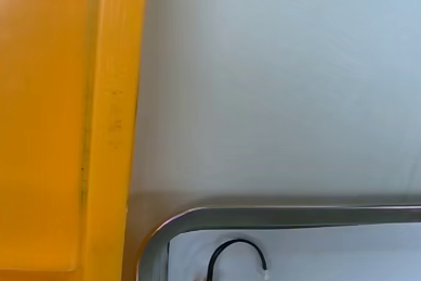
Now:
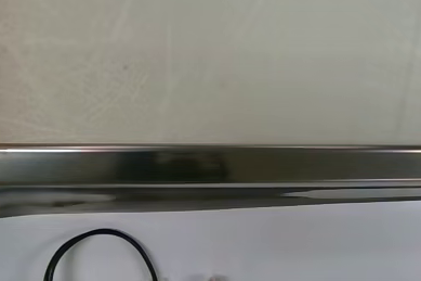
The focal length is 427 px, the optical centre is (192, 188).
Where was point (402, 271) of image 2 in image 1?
[403, 263]
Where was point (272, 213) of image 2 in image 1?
[335, 230]
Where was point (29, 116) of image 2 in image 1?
[206, 175]
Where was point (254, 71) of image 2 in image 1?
[337, 150]
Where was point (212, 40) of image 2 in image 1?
[316, 133]
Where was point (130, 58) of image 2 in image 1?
[268, 143]
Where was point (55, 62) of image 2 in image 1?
[225, 145]
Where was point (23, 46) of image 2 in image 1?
[208, 136]
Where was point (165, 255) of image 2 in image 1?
[271, 253]
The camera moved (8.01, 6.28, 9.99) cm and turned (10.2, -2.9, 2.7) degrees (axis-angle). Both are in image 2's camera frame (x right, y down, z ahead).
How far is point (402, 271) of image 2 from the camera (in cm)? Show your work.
Same point in image 1: (403, 263)
Lens distortion: small
With the camera's turn undone = (403, 263) rotated by (-10.2, 2.9, -2.7) degrees = (447, 337)
Disparity in y = 337 - 271 = 66 px
Pixels from centre = 337 - 188 = 149 px
Depth = (focal length * move down - pixels from centre * move ahead) / disparity = (427 * 6.28 - 149 * 9.99) / 66 = (2681.56 - 1488.51) / 66 = 1193.05 / 66 = 18.1 cm
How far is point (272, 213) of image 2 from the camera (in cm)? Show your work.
Same point in image 1: (335, 230)
Lens distortion: small
With the camera's turn undone = (335, 230) rotated by (-10.2, 2.9, -2.7) degrees = (369, 303)
Disparity in x = 369 - 272 = 97 px
Pixels from centre = 369 - 192 = 177 px
Depth = (focal length * move right - pixels from centre * move ahead) / disparity = (427 * 8.01 - 177 * 9.99) / 97 = (3420.27 - 1768.23) / 97 = 1652.04 / 97 = 17.0 cm
